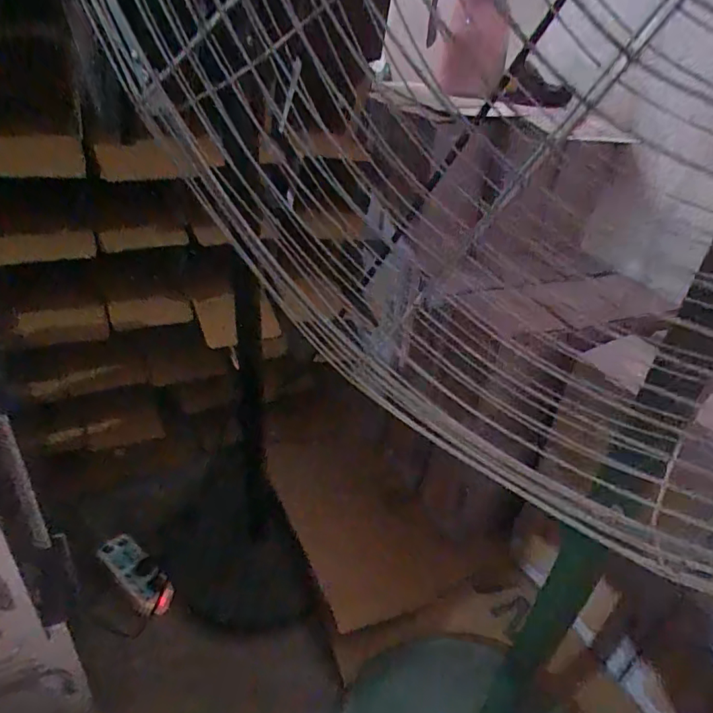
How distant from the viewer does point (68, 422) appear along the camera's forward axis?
44.29 inches

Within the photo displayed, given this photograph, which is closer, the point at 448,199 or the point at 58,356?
the point at 448,199

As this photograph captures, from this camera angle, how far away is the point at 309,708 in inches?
33.84

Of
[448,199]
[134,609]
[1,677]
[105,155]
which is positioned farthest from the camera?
[134,609]

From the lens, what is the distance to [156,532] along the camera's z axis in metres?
1.20

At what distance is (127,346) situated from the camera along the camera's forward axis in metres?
1.07

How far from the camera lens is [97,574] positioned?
97.3cm

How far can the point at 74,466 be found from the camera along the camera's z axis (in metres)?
1.20

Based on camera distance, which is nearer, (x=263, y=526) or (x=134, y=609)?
(x=134, y=609)

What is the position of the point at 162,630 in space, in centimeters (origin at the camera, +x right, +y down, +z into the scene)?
(-35.1, 49.4, 93.2)

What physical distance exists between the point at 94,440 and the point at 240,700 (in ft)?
2.05

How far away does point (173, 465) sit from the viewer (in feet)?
4.08

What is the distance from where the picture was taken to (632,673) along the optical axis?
2.929ft

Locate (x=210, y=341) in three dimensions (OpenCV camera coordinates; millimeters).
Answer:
(-299, -30, 1060)

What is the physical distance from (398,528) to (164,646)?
528mm

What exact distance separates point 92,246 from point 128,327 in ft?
0.60

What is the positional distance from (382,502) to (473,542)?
0.22 meters

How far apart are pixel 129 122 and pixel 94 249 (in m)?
0.33

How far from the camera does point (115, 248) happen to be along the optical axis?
0.93 m

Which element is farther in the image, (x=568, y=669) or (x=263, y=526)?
(x=263, y=526)

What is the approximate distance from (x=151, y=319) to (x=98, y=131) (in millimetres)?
375

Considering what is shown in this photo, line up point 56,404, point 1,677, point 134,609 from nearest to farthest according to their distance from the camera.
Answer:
point 1,677 → point 134,609 → point 56,404

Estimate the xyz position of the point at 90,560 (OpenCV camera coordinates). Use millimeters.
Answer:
(-509, 389, 988)
